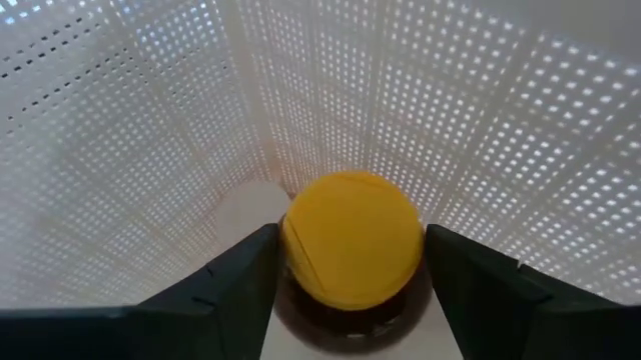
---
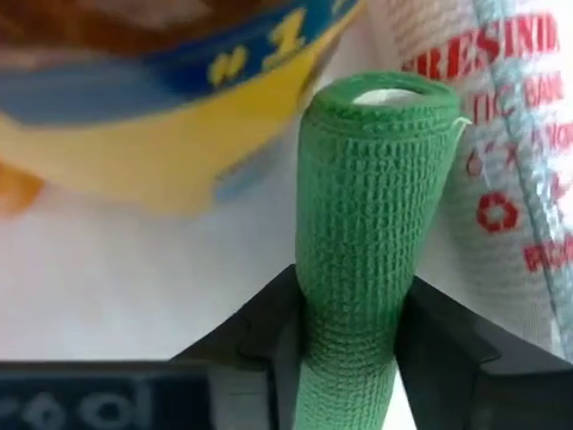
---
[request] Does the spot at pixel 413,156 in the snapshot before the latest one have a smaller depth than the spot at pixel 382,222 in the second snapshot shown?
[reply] No.
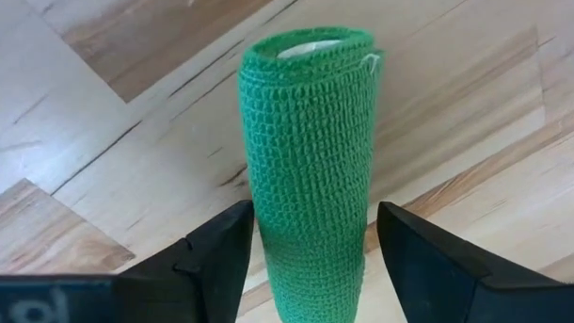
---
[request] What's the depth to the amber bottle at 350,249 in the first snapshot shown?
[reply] Around 98 millimetres.
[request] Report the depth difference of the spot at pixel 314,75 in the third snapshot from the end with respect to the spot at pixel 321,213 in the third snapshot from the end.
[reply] Around 38 millimetres.
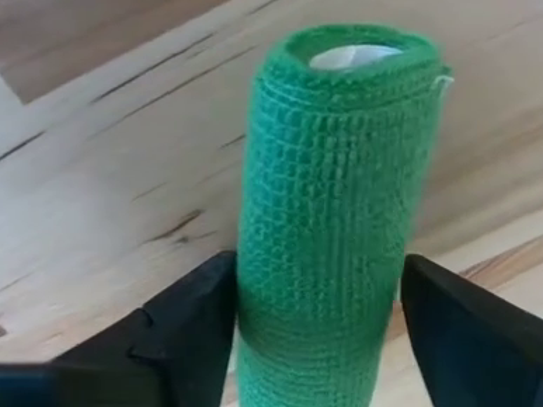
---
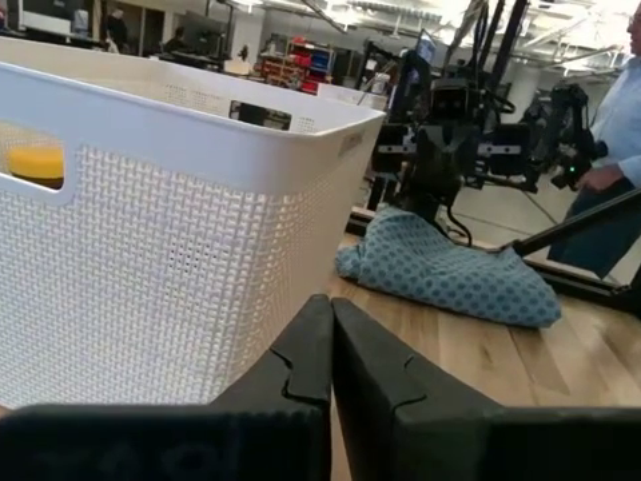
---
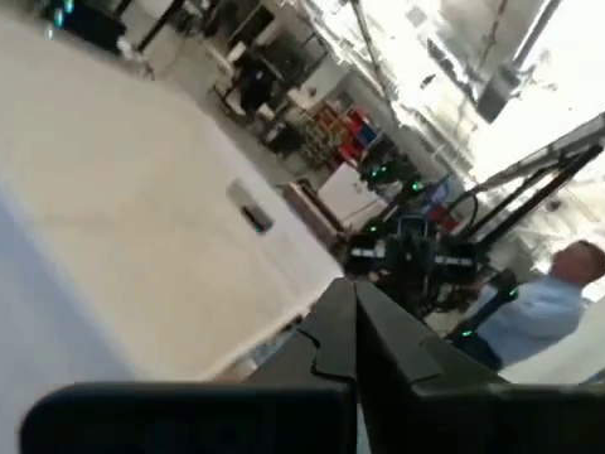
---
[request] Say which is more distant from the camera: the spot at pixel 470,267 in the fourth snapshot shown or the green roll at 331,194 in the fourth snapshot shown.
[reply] The spot at pixel 470,267 in the fourth snapshot shown.
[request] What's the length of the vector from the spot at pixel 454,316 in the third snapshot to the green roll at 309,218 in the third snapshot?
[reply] Around 42 millimetres.
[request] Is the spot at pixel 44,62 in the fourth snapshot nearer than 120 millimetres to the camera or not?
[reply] Yes.
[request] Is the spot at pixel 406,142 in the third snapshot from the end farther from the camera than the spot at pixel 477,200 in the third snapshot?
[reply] No.
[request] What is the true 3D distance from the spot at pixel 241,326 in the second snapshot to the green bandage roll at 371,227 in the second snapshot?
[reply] Around 30 millimetres.
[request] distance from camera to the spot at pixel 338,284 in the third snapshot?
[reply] Around 102 millimetres.
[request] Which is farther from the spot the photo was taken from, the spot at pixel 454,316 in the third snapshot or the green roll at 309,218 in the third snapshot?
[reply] The green roll at 309,218 in the third snapshot.
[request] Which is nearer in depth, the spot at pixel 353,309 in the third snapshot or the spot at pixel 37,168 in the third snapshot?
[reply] The spot at pixel 37,168 in the third snapshot.
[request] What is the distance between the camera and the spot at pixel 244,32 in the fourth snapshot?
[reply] Around 82 millimetres.
